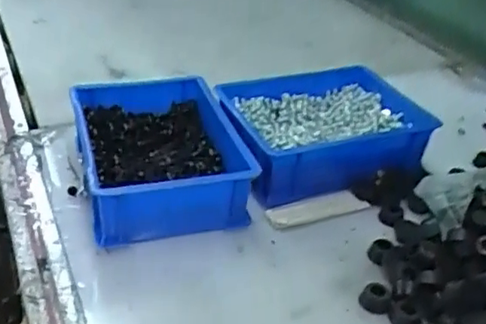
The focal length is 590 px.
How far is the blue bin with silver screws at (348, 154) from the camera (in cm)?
63.3
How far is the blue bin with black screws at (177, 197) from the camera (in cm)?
58.7
